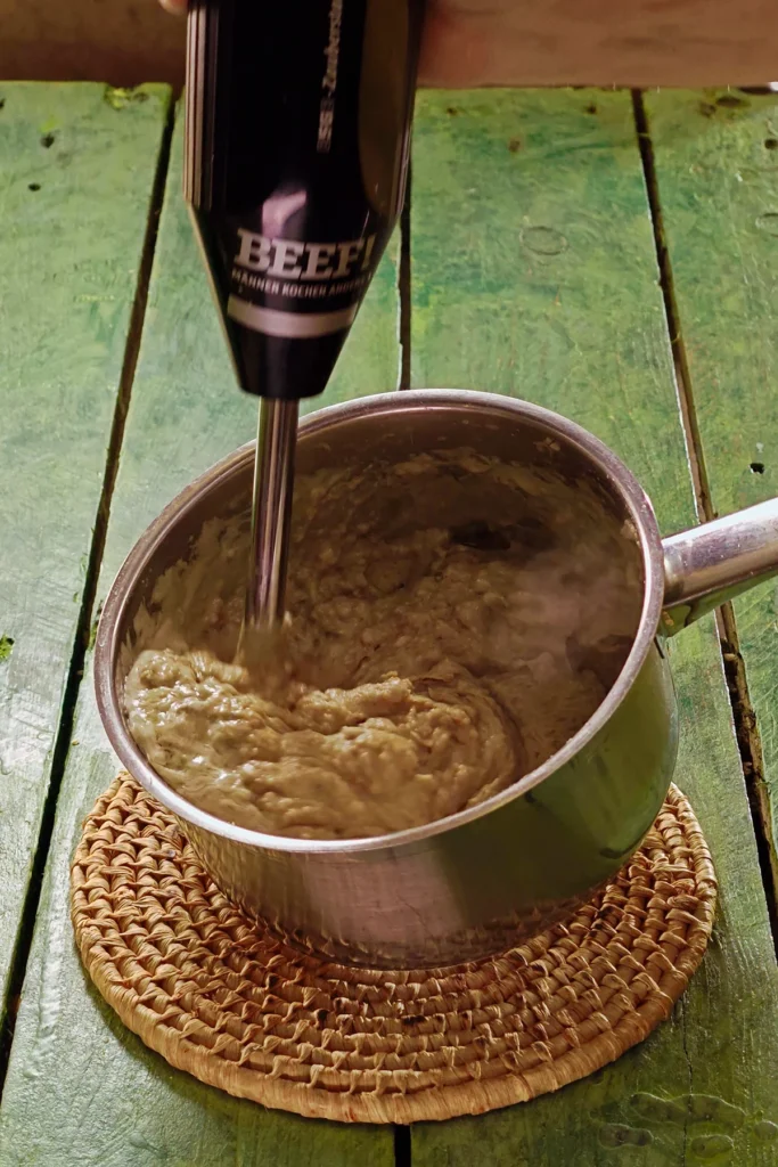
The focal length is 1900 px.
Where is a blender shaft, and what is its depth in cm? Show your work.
Pixel: (271, 513)
Endpoints: (263, 629), (280, 400)
Size in the image = √((280 - 263)² + (629 - 400)²) = 230 px
True size ≈ 6.9 cm
Distance from the camera = focal length · true size / size in the image = 1900 · 6.9 / 230 = 57.0 cm
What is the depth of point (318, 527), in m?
0.66
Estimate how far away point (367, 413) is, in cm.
62.7
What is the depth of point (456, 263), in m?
0.85
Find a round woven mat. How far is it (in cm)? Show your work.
Pixel: (381, 1013)
Endpoints: (87, 966), (679, 994)
Size in the image = √((679 - 87)² + (994 - 966)²) = 593 px
True size ≈ 18.5 cm
Distance from the camera = focal length · true size / size in the image = 1900 · 18.5 / 593 = 59.3 cm
